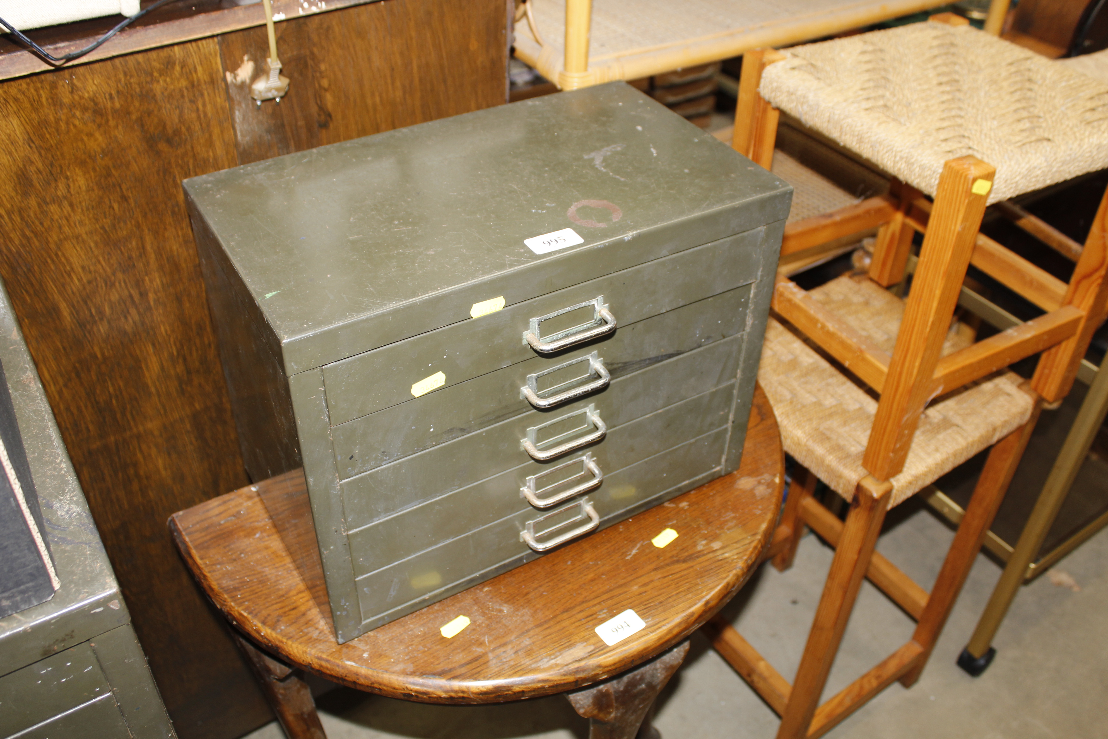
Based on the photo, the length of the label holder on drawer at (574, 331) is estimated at 7 centimetres.
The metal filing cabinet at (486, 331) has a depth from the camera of 98 centimetres.
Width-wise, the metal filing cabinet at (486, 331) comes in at 45 centimetres.
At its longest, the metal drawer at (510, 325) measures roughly 34 centimetres.
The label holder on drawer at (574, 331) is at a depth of 102 centimetres.
